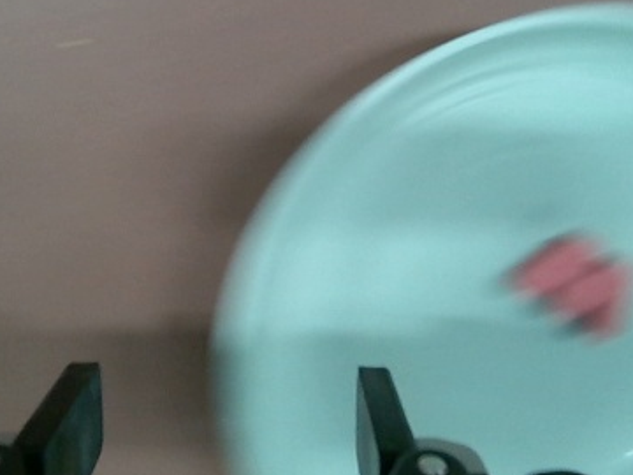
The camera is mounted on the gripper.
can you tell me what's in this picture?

a blurry close-up of a pale mint-green round plate with a small reddish-pink object on it, sitting on a brownish surface, with dark gripper fingers at the bottom edge.

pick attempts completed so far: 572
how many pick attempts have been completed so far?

572 pick attempts

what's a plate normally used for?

it's normally used for holding or serving food.

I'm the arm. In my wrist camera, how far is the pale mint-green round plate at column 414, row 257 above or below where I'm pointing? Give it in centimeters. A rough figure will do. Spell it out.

Up by two centimetres.

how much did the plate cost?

i can't tell the price of the plate from a photo.

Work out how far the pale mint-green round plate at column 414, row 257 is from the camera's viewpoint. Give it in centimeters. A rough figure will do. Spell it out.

Twenty-one centimetres.

